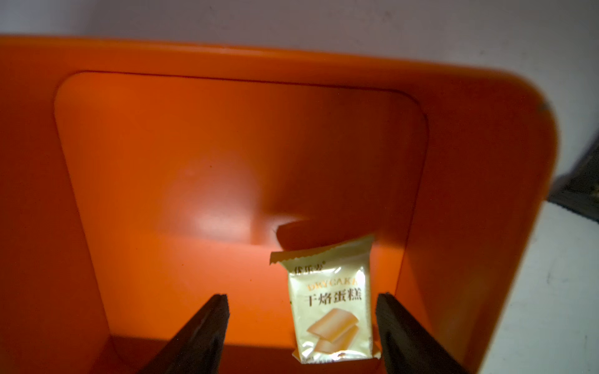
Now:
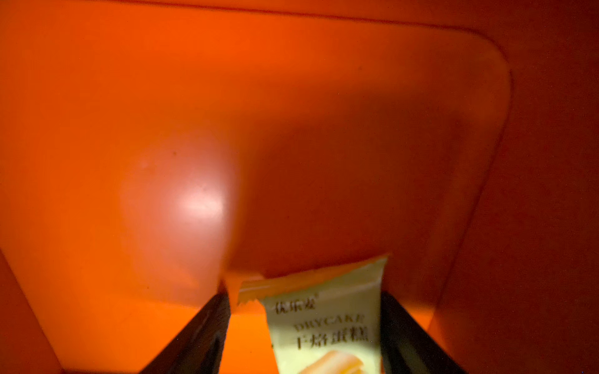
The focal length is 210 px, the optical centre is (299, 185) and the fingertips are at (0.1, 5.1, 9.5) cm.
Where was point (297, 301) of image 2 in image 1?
[310, 266]
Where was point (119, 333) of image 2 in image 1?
[158, 304]
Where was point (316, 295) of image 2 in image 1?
[324, 262]
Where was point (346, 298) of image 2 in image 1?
[345, 264]
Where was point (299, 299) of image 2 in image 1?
[311, 264]
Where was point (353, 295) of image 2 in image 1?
[350, 262]
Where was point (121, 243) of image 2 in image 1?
[171, 230]
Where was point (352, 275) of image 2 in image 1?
[348, 248]
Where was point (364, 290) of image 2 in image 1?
[358, 259]
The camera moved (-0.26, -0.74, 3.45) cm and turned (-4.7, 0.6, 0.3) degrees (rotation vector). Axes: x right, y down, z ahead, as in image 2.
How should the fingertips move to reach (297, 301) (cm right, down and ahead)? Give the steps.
Same point in image 1: (310, 266)
Lens distortion: small
Corrected for the turn = (310, 266) rotated by (4.7, -0.6, -0.3) degrees = (308, 247)
Parallax in y = 247 - 301 = -54 px
Pixels from centre = 247 - 185 = 62 px
Depth = (focal length · move down - pixels from centre · move ahead) / parallax = (210 · (-0.74) - 62 · 3.45) / (-54) = (-155.4 - 213.9) / (-54) = -369.3 / (-54) = 6.8 cm
Right of the camera ≈ -0.1 cm
Down from the camera ≈ 3.5 cm
From the fingertips = (right, down, depth) - fingertips = (-0.1, 3.5, 6.8) - (0.1, 5.1, 9.5) = (-0.2, -1.6, -2.7) cm
Between the fingers? no
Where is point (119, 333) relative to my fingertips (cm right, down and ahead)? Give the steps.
Same point in image 1: (158, 304)
Lens distortion: small
Corrected for the turn = (158, 304) rotated by (4.7, -0.6, -0.3) degrees = (161, 284)
Parallax in y = 284 - 333 = -49 px
Pixels from centre = 284 - 185 = 99 px
Depth = (focal length · move down - pixels from centre · move ahead) / parallax = (210 · (-0.74) - 99 · 3.45) / (-49) = (-155.4 - 341.55) / (-49) = -496.95 / (-49) = 10.1 cm
Right of the camera ≈ -8.7 cm
Down from the camera ≈ 6.7 cm
From the fingertips = (right, down, depth) - fingertips = (-8.7, 6.7, 10.1) - (0.1, 5.1, 9.5) = (-8.8, 1.6, 0.6) cm
Between the fingers? no
